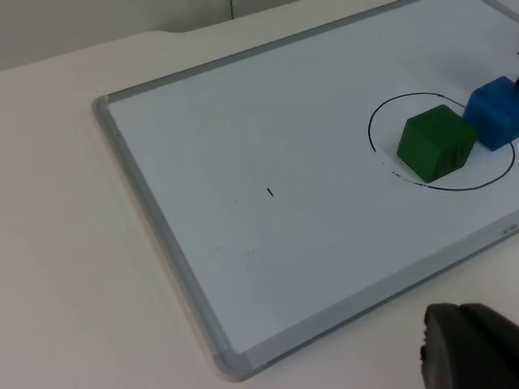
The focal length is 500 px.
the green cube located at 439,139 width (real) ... 7.6 cm.
